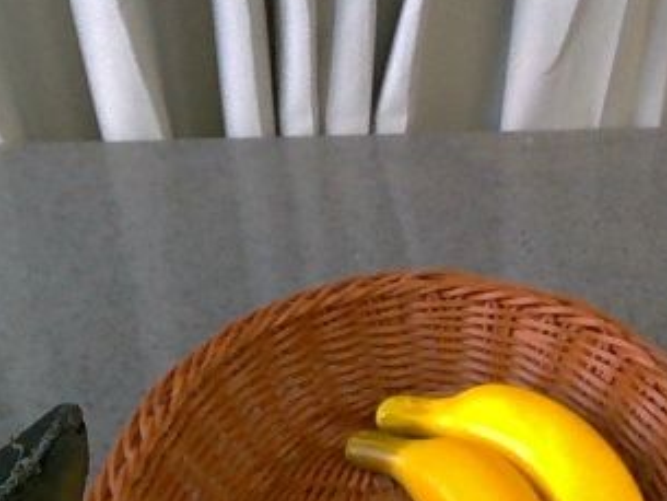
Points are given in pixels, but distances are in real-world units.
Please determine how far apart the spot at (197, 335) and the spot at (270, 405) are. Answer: 0.112 m
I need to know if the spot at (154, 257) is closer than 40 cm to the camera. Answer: No
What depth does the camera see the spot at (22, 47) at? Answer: 0.689 m
